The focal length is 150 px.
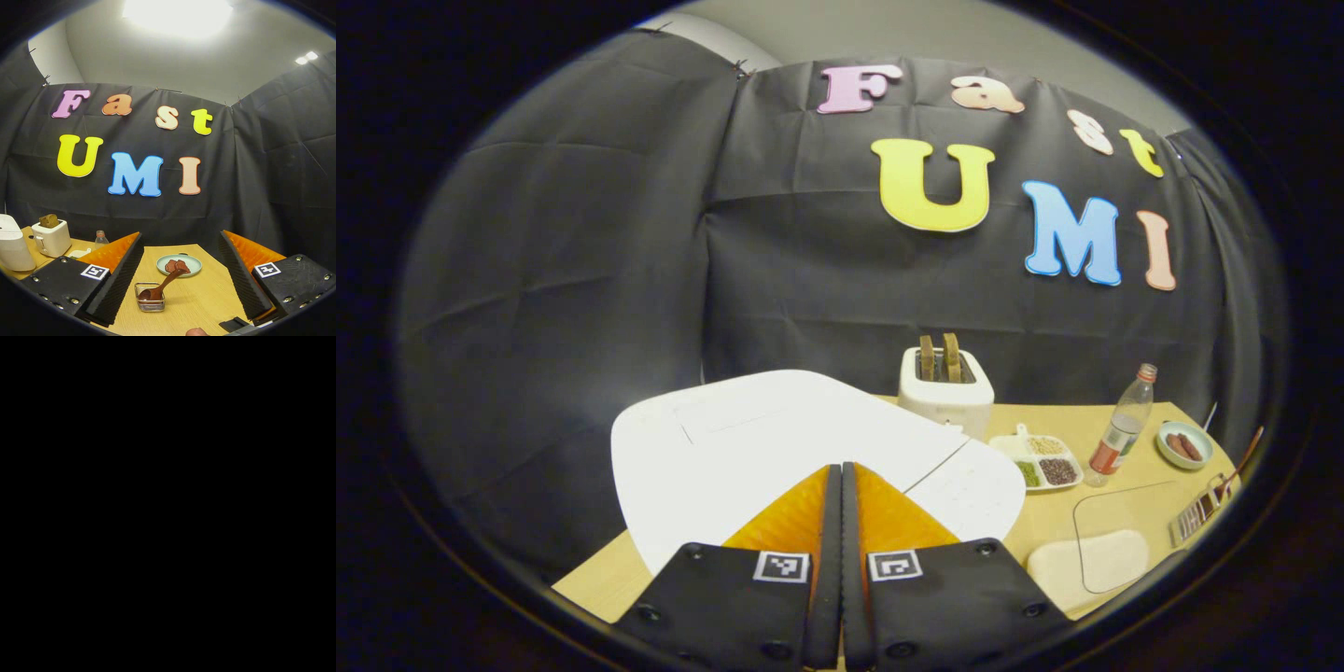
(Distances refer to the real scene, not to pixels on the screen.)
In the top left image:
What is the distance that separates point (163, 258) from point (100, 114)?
3.909ft

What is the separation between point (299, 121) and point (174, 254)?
106.3 cm

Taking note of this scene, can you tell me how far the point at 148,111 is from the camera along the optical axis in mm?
1174

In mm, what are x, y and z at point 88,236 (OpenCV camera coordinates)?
(-575, 542, 849)

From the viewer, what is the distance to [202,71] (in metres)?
1.936

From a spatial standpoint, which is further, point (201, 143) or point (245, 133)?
point (201, 143)

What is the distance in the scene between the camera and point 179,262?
54.1 centimetres

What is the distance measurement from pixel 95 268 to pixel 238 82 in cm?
281.3

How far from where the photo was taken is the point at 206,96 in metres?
2.344

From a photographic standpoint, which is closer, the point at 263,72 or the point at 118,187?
the point at 118,187

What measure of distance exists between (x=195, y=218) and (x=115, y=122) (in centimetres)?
103.4

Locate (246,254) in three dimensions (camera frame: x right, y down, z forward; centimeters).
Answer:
(5.9, 7.6, 8.5)

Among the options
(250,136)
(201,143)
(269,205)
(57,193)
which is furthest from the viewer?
(201,143)

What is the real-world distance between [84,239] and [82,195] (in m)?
0.368

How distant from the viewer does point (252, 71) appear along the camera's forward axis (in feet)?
5.501

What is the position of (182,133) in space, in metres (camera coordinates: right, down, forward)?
(0.120, -0.325, 1.225)

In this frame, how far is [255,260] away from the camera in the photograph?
74 millimetres

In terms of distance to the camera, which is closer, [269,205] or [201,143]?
[269,205]

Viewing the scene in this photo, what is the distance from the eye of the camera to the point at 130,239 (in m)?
0.129

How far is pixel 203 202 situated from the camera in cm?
110.1

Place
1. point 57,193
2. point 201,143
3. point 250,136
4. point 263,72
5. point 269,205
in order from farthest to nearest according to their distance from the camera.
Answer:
point 263,72 > point 201,143 > point 250,136 > point 57,193 > point 269,205

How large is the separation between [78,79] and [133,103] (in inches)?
100.22

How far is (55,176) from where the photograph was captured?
2.797 ft
